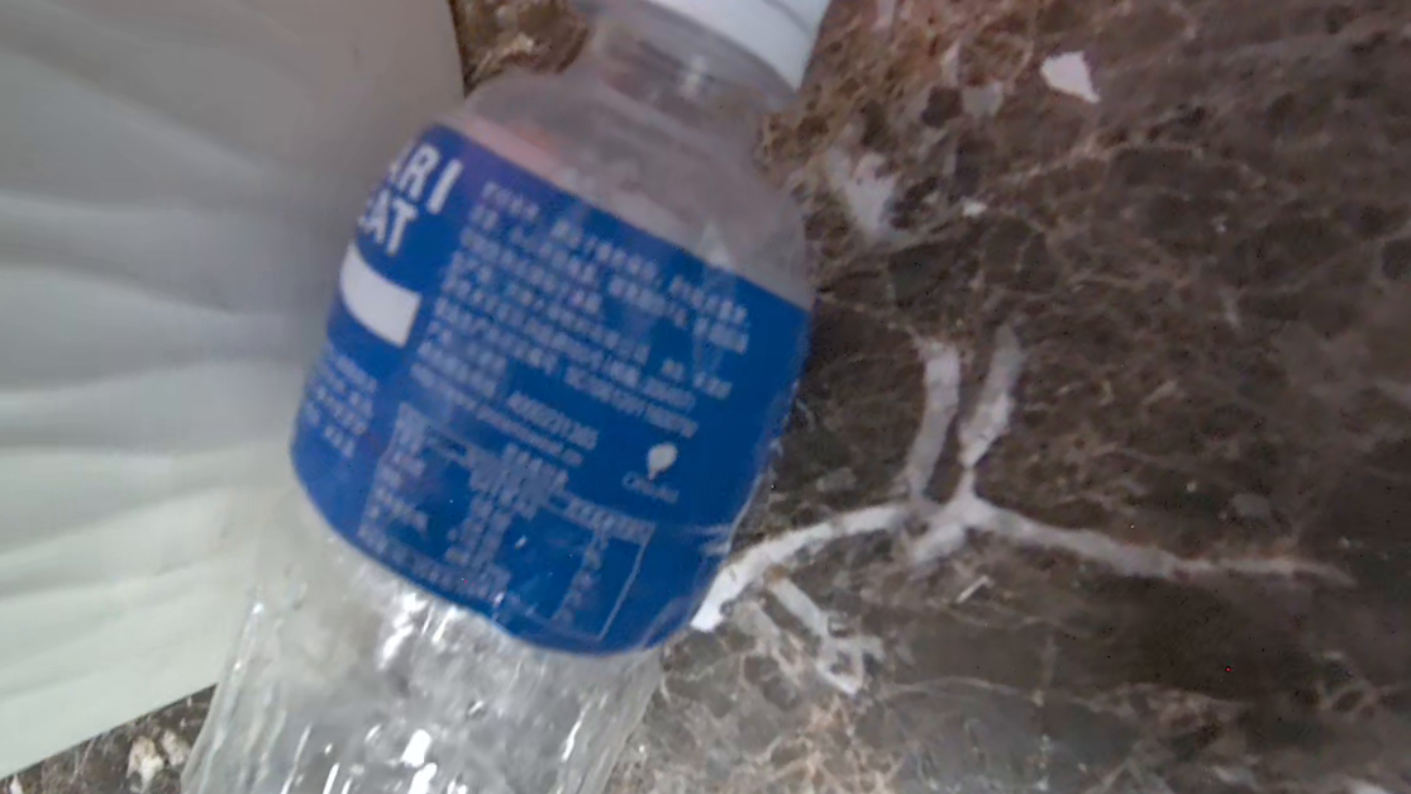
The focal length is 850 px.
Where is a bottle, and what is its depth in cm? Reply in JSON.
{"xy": [571, 309], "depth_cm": 9.0}
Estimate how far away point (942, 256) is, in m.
0.129
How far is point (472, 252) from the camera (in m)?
0.091
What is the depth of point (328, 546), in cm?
10.7
